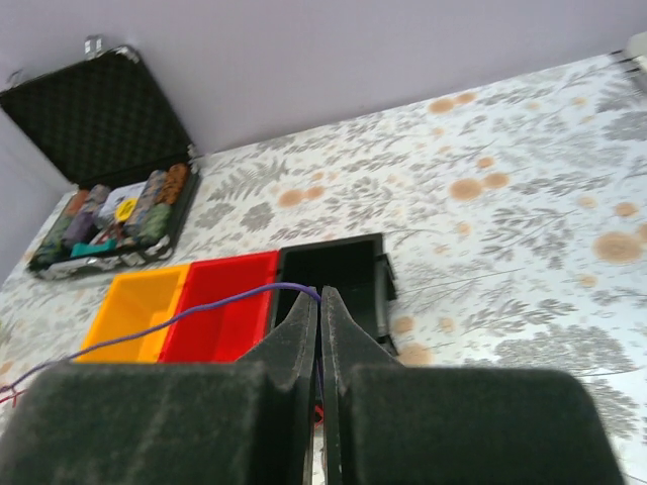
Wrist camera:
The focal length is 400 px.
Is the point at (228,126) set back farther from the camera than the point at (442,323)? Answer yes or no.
yes
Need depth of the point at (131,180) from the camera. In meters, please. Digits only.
0.776
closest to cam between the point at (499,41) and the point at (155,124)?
point at (499,41)
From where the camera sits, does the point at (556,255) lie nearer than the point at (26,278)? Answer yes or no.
yes
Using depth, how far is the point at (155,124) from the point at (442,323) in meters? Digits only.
0.593
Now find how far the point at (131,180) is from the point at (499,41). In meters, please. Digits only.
0.695
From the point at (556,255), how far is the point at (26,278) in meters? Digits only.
0.875
